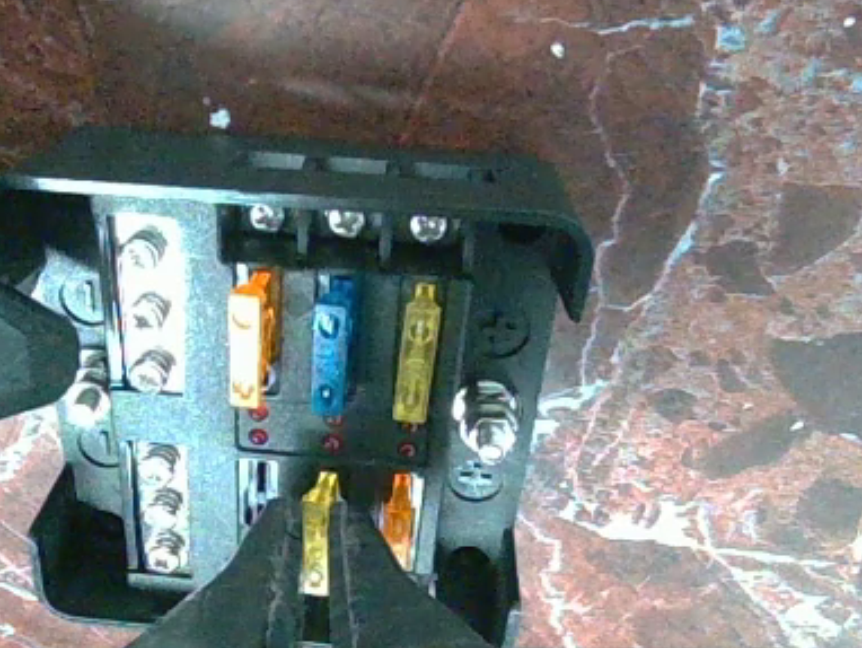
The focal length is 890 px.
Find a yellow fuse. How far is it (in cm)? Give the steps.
Location: (423, 312)
Edge pixels: (409, 423), (425, 282)
Apparent span = sqrt((425 - 409)**2 + (423 - 282)**2) = 142 px
Physical span ~ 2.2 cm
Distance = focal length * physical span / apparent span = 890 * 2.2 / 142 = 13.8 cm
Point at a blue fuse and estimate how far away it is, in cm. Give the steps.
Location: (332, 324)
Edge pixels: (328, 417), (337, 279)
Apparent span = sqrt((337 - 328)**2 + (417 - 279)**2) = 138 px
Physical span ~ 2.1 cm
Distance = focal length * physical span / apparent span = 890 * 2.1 / 138 = 13.5 cm
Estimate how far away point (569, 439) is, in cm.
17.1
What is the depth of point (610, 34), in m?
0.13
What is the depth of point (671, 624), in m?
0.19
